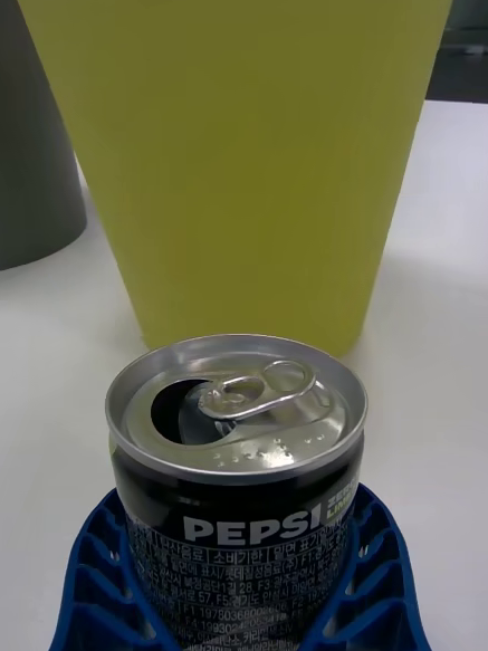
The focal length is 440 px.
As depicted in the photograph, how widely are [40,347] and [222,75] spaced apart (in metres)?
0.23

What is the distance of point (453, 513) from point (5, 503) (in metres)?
0.21

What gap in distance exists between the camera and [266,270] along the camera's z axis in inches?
8.03

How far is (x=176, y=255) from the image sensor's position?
0.20m

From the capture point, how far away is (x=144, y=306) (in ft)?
0.81

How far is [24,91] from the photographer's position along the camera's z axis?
0.33 meters

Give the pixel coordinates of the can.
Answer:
(237, 469)

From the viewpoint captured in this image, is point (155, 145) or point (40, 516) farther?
point (40, 516)

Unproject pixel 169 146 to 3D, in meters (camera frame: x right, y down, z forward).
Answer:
(-0.028, -0.068, 0.167)

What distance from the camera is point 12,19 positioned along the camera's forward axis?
0.31m

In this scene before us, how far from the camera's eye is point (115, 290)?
1.156 feet

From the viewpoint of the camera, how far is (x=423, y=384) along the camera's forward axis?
0.26 metres

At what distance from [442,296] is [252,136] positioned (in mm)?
223

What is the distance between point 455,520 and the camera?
0.627ft

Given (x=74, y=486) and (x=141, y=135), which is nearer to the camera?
(x=141, y=135)

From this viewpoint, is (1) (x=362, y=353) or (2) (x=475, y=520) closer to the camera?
(2) (x=475, y=520)

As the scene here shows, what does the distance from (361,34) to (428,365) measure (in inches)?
7.36

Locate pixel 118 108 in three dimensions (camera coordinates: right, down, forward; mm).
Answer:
(-47, -81, 164)
